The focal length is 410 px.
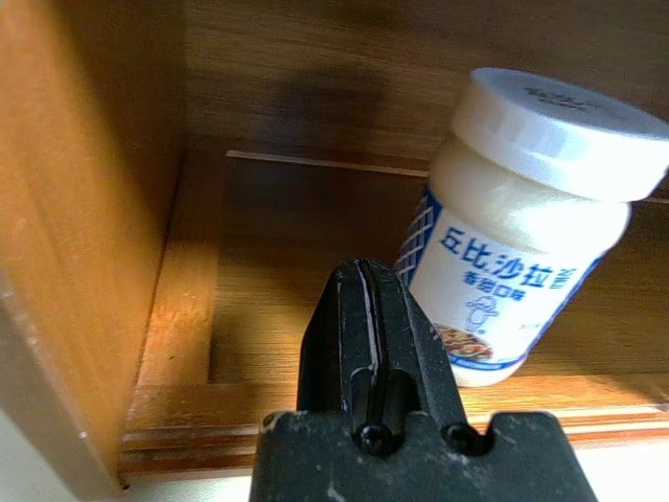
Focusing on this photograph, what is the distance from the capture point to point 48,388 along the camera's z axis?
0.08 metres

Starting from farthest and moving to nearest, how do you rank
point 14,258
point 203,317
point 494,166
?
point 203,317
point 494,166
point 14,258

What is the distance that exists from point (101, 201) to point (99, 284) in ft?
0.07

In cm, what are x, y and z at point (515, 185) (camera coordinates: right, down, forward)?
(5.0, -1.8, 11.1)

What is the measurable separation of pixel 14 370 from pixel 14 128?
4.3cm

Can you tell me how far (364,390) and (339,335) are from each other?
0.035 feet

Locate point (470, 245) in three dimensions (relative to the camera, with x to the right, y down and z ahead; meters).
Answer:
(0.042, -0.002, 0.124)

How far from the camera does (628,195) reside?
0.10m

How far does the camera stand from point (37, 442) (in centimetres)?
9.2

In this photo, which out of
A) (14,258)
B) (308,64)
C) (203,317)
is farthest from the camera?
(308,64)

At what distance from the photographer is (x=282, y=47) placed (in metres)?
0.25

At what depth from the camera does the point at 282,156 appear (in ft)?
0.96

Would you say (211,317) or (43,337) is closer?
(43,337)

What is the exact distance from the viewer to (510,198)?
0.11m

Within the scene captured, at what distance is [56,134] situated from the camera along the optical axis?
82 mm

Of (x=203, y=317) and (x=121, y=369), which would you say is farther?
(x=203, y=317)

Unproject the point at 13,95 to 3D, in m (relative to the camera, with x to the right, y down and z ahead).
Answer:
(-0.053, -0.026, 0.067)

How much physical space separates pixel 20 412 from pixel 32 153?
5.3cm

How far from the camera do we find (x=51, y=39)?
0.256 feet

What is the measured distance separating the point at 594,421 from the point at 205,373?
0.509 ft

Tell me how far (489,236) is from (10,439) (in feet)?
0.42

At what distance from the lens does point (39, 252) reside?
0.242 ft
